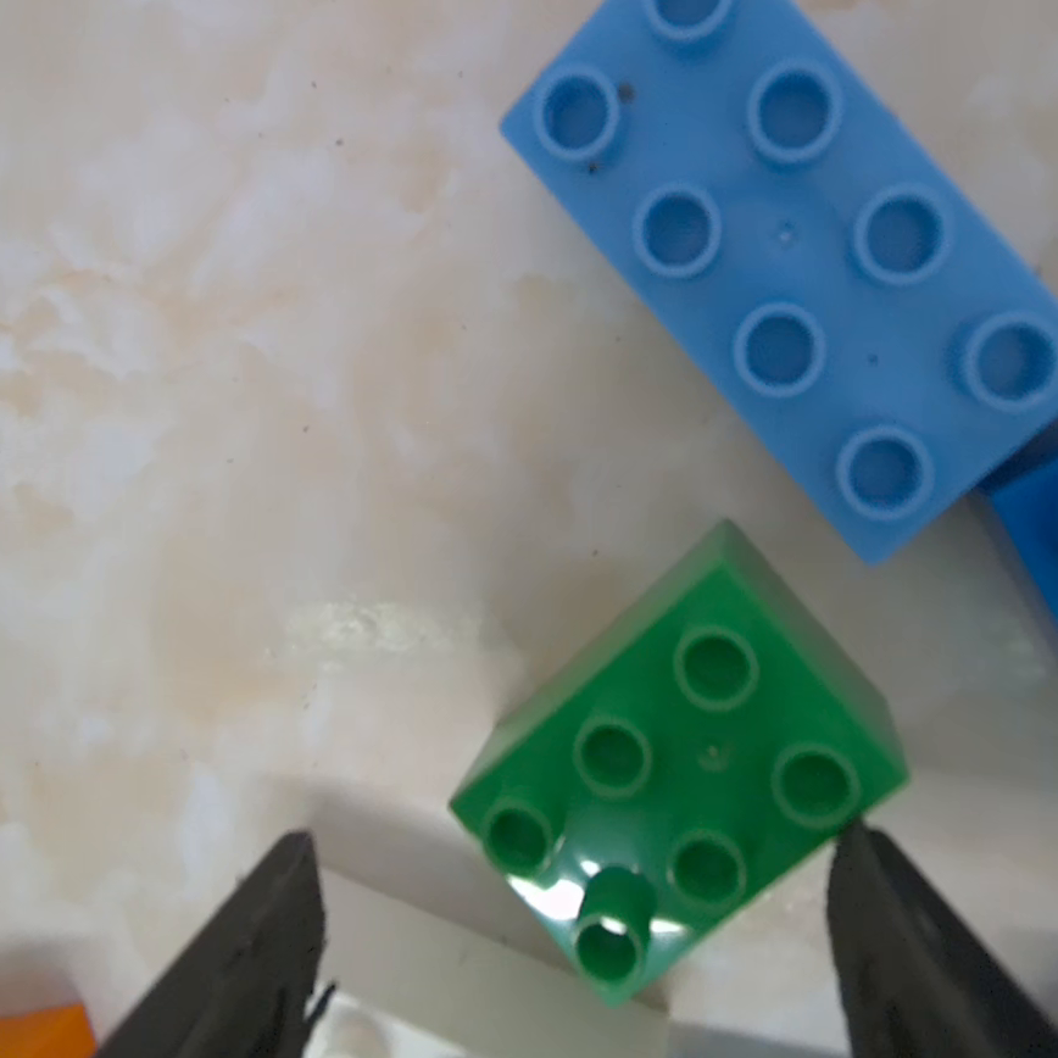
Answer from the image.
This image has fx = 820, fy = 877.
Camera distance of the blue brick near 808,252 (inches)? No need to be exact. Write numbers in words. three inches
